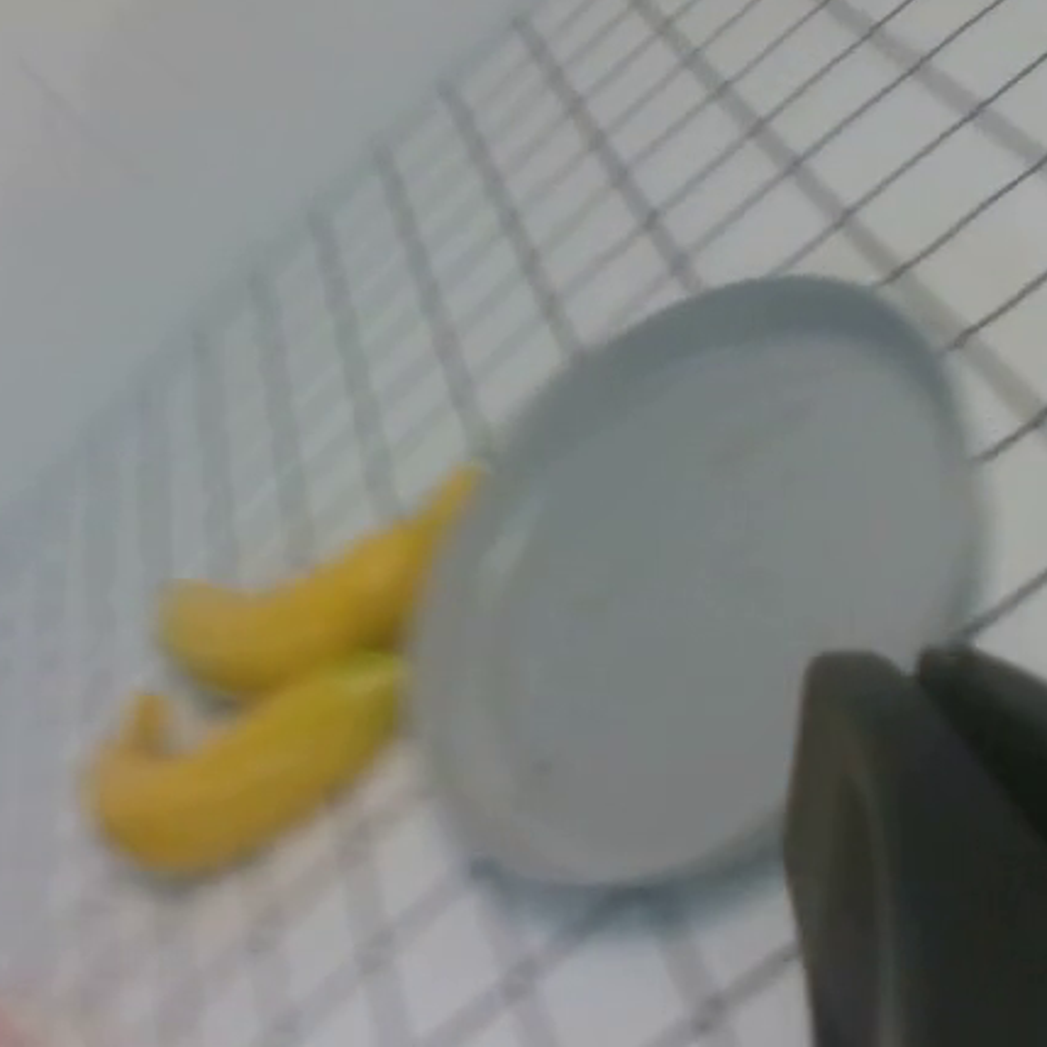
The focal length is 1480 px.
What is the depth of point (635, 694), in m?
0.400
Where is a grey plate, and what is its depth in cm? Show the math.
Position in the image: (730, 499)
Edges: (459, 825), (914, 331)
Size in pixels = sqrt((914 - 459)^2 + (825 - 331)^2) = 672 px
Physical size ≈ 17.7 cm
Distance from the camera = focal length * physical size / size in pixels = 1480 * 17.7 / 672 = 39.0 cm
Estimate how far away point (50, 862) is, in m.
0.631
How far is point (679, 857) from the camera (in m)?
0.341
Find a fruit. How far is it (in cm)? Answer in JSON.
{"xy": [198, 809], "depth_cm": 49.9}
